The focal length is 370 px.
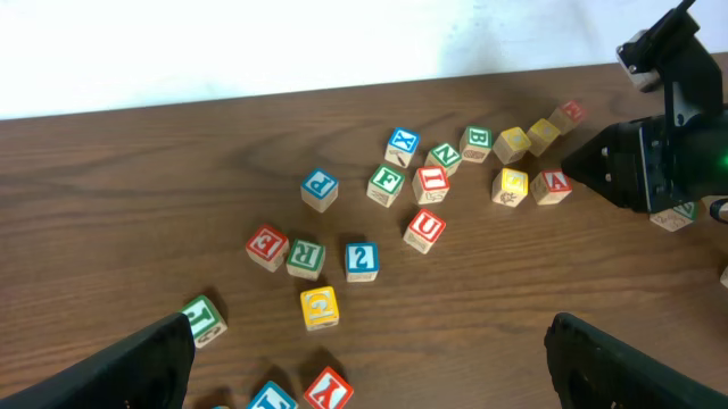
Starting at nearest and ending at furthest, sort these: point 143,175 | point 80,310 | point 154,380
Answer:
point 154,380
point 80,310
point 143,175

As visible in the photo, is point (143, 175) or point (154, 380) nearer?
point (154, 380)

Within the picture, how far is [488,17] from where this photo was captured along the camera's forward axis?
0.458 meters

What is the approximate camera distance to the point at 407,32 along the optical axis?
45.0 centimetres

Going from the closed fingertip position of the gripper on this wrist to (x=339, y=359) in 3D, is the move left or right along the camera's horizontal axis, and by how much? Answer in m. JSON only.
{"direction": "left", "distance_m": 0.024}

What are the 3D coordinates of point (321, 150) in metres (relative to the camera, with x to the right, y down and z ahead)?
(-0.055, -0.065, 0.447)

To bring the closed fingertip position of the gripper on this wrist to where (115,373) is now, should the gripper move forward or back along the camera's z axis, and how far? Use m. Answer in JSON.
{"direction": "back", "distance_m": 0.026}

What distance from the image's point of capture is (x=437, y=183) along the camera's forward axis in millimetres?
405

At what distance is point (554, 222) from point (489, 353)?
7.00 inches

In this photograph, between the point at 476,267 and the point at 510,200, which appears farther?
the point at 510,200

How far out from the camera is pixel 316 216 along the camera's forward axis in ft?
1.331

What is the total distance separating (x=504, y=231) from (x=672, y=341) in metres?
0.199

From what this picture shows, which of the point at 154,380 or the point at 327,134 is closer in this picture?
the point at 154,380

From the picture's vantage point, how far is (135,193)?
397 millimetres

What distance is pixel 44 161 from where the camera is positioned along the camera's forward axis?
0.404 meters

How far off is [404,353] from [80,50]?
17.68 inches

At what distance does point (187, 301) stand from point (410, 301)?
0.705 ft

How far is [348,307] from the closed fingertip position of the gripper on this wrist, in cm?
27.5

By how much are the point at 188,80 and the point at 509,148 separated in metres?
0.393

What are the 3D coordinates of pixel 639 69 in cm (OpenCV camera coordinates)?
(19.6, -9.7, 26.2)

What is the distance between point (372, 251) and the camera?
0.357m

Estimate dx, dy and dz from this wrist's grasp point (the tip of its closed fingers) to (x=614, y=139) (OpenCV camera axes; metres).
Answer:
(0.185, -0.082, 0.176)

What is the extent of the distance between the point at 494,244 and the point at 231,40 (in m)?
0.369

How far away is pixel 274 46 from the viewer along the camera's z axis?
426 millimetres

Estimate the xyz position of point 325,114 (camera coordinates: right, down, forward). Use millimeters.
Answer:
(-53, -116, 475)

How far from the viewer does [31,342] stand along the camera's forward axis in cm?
32.0

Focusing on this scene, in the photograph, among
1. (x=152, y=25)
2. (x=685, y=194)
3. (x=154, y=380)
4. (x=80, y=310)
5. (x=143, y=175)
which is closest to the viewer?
(x=154, y=380)
